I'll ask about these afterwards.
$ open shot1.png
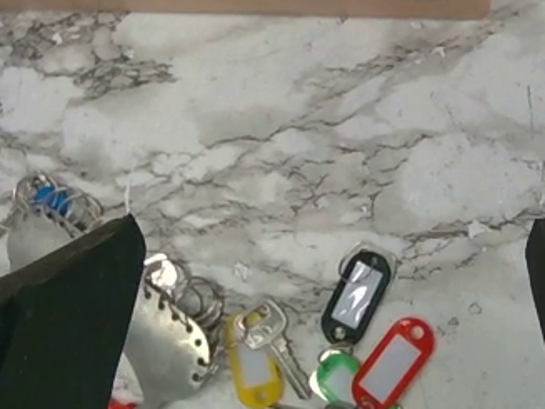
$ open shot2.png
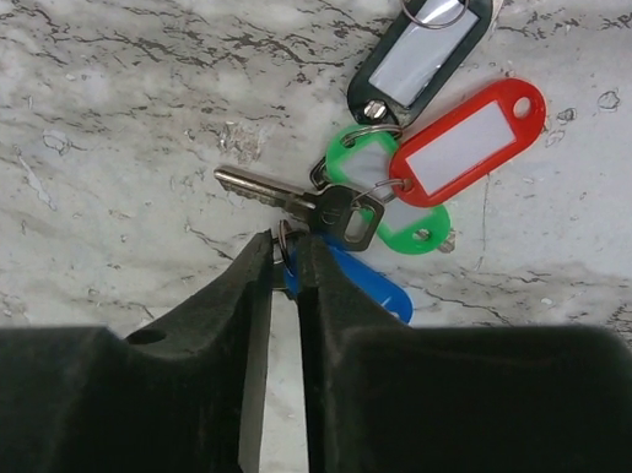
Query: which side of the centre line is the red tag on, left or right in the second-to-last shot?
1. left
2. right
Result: 2.
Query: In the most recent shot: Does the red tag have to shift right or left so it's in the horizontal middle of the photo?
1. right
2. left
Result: 2.
